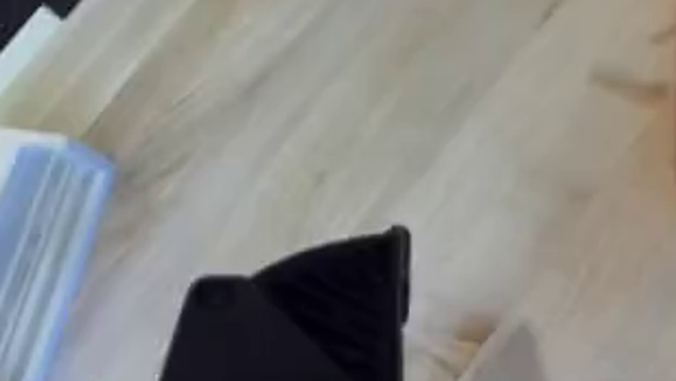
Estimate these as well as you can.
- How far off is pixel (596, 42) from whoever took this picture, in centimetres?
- 45.2 centimetres
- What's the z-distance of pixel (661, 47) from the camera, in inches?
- 17.2 inches
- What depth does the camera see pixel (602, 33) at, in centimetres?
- 45.3 centimetres
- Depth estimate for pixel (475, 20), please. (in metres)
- 0.485 metres
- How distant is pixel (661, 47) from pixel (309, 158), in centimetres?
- 21.9 centimetres
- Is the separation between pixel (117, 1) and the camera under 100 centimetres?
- Yep
